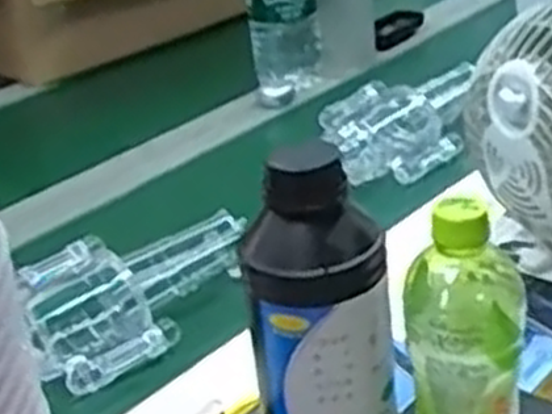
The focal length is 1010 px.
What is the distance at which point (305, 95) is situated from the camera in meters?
1.311

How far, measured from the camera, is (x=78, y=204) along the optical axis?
1117 millimetres

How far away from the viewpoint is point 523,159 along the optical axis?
794mm

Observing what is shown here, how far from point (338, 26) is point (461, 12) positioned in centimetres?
27.2

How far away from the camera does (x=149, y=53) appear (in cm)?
154.9

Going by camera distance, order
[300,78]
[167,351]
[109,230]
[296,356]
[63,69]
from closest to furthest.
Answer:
[296,356] < [167,351] < [109,230] < [300,78] < [63,69]

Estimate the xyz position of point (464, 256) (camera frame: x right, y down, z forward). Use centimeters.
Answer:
(10.1, 2.7, 53.7)

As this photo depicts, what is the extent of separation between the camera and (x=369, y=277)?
0.575 meters

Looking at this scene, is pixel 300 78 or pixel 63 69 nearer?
pixel 300 78

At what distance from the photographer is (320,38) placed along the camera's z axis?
1299mm

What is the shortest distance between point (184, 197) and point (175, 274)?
298 mm

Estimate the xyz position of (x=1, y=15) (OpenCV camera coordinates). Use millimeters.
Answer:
(-380, -266, 1403)

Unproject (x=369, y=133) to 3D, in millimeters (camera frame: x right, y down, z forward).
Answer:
(98, -77, 1049)

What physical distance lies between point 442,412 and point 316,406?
81mm

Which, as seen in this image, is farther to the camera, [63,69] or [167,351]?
[63,69]

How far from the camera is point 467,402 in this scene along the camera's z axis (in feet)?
1.790

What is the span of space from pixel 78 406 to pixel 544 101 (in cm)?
42.4

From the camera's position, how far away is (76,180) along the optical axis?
1144 millimetres

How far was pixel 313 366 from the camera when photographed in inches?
22.98

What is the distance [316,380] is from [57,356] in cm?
28.8

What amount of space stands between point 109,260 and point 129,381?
10.5cm

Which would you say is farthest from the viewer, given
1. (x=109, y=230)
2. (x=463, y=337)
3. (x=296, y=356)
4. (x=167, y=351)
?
(x=109, y=230)

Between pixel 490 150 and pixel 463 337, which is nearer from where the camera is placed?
pixel 463 337
